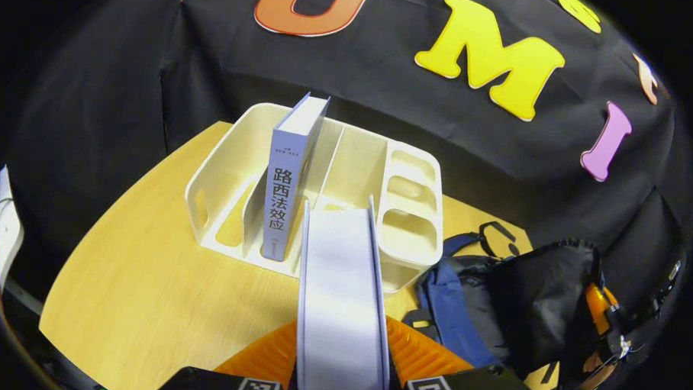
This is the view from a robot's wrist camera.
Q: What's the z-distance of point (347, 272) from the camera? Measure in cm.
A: The depth is 11.5 centimetres.
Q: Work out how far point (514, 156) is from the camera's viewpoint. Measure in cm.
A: Around 52.3 centimetres.
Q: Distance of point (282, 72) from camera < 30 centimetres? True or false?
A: False.
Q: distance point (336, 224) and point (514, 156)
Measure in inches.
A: Roughly 24.0 inches in a straight line.
